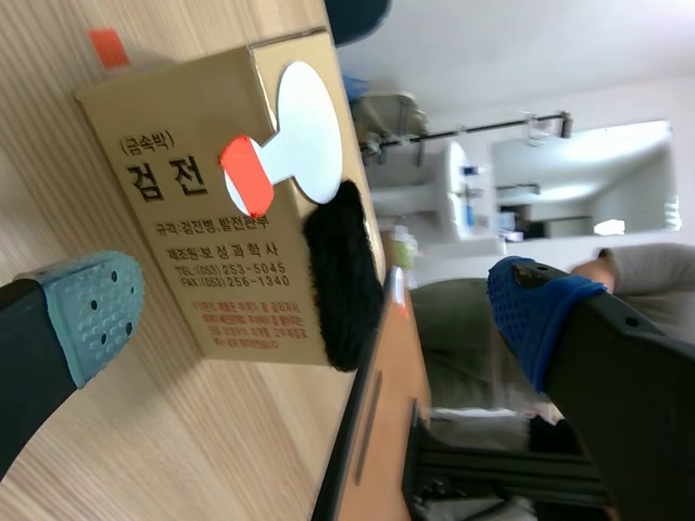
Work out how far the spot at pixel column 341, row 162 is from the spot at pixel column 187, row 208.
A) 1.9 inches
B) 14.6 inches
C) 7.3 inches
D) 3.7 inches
D
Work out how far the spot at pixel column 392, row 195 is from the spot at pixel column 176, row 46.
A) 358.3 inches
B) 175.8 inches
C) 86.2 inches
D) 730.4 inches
C
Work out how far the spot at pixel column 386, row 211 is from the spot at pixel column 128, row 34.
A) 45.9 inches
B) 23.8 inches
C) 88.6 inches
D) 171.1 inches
C
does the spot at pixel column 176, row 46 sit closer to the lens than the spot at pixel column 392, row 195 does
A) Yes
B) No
A
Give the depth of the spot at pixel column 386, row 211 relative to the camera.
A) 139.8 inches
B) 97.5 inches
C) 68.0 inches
B
